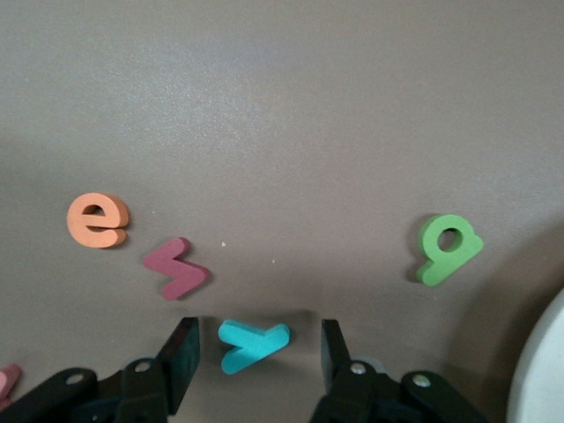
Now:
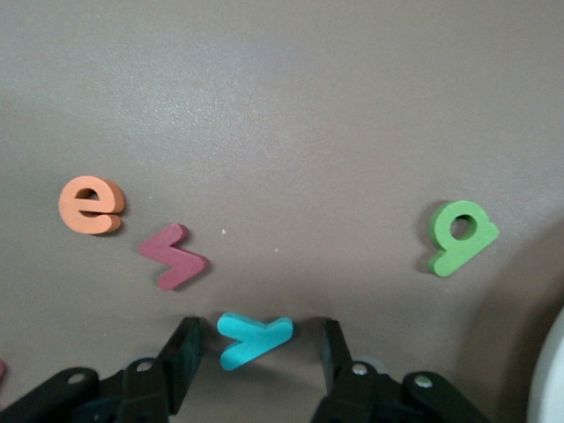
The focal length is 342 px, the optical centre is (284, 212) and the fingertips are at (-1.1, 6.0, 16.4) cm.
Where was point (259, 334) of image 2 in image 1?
[257, 341]
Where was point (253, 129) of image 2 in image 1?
[250, 147]
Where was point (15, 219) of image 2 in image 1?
[26, 234]
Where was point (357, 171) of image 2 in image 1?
[350, 186]
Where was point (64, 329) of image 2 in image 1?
[74, 336]
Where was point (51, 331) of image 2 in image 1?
[62, 338]
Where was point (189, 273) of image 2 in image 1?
[192, 284]
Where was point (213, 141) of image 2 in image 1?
[212, 158]
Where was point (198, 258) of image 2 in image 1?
[200, 270]
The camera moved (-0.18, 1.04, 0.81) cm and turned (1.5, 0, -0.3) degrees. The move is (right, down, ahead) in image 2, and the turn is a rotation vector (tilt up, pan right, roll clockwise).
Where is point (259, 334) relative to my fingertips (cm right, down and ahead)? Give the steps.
In image 1: (257, 341)
Lens distortion: small
With the camera's turn undone = (257, 341) rotated by (-1.5, 0, 0.3) degrees = (256, 351)
Shift in y = 351 − 334 = 17 px
Pixels from centre = 351 − 212 = 139 px
Depth = (focal length × move down − pixels from centre × move ahead) / shift = (342 × 1.04 − 139 × 0.81) / 17 = (355.68 − 112.59) / 17 = 243.09 / 17 = 14.3 cm
Right of the camera = (x − centre x) × depth / focal length = (259 − 284) × 14.3 / 342 = -1.0 cm
Down from the camera = (y − centre y) × depth / focal length = (334 − 212) × 14.3 / 342 = 5.1 cm
From the fingertips = (right, down, depth) − fingertips = (-1.0, 5.1, 14.3) − (-1.1, 6.0, 16.4) = (0.1, -0.9, -2.1) cm
Would the fingertips close on that exact spot? maybe
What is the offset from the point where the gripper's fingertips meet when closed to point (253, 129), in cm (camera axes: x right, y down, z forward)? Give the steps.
In image 1: (250, 147)
Lens distortion: small
With the camera's turn undone = (250, 147) rotated by (-1.5, 0, 0.3) degrees = (250, 156)
Shift in y = 156 − 129 = 27 px
Pixels from centre = 156 − 212 = -56 px
Depth = (focal length × move down − pixels from centre × move ahead) / shift = (342 × 1.04 − (-56) × 0.81) / 27 = (355.68 − (-45.36)) / 27 = 401.04 / 27 = 14.9 cm
Right of the camera = (x − centre x) × depth / focal length = (253 − 284) × 14.9 / 342 = -1.4 cm
Down from the camera = (y − centre y) × depth / focal length = (129 − 212) × 14.9 / 342 = -3.6 cm
From the fingertips = (right, down, depth) − fingertips = (-1.4, -3.6, 14.9) − (-1.1, 6.0, 16.4) = (-0.3, -9.6, -1.5) cm
Would the fingertips close on that exact spot? no
